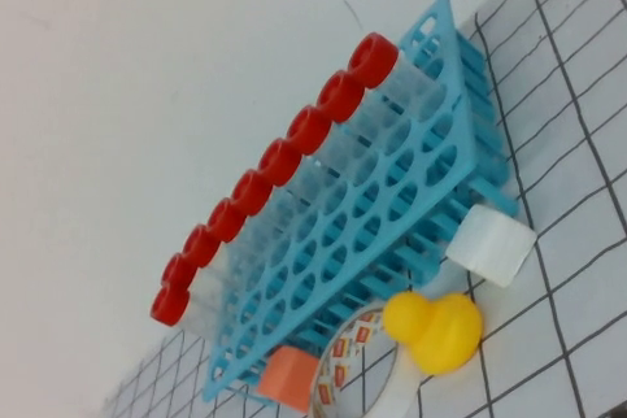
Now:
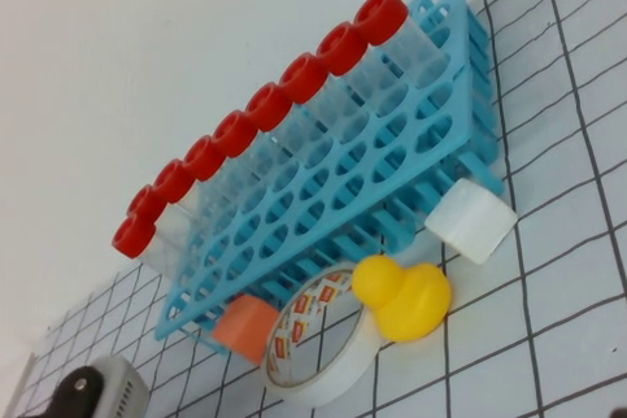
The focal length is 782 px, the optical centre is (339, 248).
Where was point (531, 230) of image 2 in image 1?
[551, 246]
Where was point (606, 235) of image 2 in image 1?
[625, 242]
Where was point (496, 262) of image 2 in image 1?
[521, 283]
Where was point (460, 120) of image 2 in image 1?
[464, 148]
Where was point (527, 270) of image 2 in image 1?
[553, 287]
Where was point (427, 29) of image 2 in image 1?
[422, 62]
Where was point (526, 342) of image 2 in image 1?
[562, 359]
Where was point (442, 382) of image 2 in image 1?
[485, 410]
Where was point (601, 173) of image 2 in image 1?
[612, 180]
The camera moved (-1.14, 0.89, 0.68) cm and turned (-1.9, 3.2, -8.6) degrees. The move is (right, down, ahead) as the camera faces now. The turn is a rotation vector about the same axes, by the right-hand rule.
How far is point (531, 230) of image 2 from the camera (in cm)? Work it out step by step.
Match in image 1: (551, 246)
Lens distortion: small
Without the rotation = (551, 246) rotated by (1.9, -3.2, 8.6) degrees = (505, 248)
Parallax in x = 505 - 531 = -26 px
Pixels from centre = 505 - 339 = 166 px
Depth = (focal length * move right - pixels from centre * move ahead) / parallax = (782 * (-1.14) - 166 * 0.68) / (-26) = (-891.48 - 112.88) / (-26) = -1004.36 / (-26) = 38.6 cm
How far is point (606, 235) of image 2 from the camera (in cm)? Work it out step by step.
Match in image 1: (625, 242)
Lens distortion: small
Without the rotation = (625, 242) rotated by (1.9, -3.2, 8.6) degrees = (576, 255)
Parallax in x = 576 - 606 = -30 px
Pixels from centre = 576 - 339 = 237 px
Depth = (focal length * move right - pixels from centre * move ahead) / parallax = (782 * (-1.14) - 237 * 0.68) / (-30) = (-891.48 - 161.16) / (-30) = -1052.64 / (-30) = 35.1 cm
